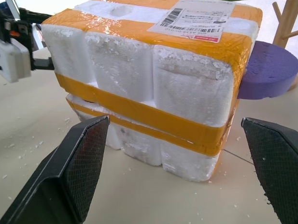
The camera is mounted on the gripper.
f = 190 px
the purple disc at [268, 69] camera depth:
188 millimeters.
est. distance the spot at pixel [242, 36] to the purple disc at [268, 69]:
62 millimeters.
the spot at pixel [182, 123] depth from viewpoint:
196 millimeters.
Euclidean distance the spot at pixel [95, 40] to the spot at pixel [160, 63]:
72 millimeters.
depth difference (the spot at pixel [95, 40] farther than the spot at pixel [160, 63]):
25 millimeters.
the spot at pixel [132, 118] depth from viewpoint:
241 millimeters.
